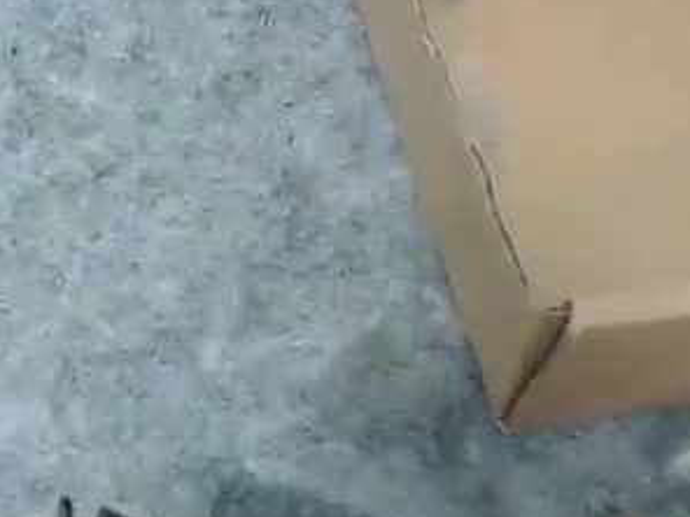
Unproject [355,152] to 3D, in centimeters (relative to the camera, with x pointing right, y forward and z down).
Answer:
(0.2, 22.7, -2.2)

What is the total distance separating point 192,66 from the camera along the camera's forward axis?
0.236 meters

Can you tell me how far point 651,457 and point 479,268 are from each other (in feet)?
0.149

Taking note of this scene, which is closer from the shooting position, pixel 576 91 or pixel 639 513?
pixel 639 513

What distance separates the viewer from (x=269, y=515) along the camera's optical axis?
0.181 metres

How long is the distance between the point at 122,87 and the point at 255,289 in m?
0.060

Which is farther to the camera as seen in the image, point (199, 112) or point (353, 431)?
point (199, 112)

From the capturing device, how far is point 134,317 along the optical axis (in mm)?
201

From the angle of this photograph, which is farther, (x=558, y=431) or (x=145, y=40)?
(x=145, y=40)

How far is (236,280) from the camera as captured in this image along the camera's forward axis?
0.680ft

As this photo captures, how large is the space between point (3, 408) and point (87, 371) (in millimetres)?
17

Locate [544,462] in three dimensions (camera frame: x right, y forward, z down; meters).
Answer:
(0.035, 0.192, 0.036)

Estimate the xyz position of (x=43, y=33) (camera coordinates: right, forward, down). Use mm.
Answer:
(-68, 238, -51)

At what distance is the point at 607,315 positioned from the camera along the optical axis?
0.166 meters

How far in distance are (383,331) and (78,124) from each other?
8.1cm

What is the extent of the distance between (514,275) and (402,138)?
0.059 metres

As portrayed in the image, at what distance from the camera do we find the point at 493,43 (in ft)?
0.792

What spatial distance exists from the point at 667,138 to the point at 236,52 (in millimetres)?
92

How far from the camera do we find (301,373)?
0.646ft

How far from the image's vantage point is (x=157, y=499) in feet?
0.594

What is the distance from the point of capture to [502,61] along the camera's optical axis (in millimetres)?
239
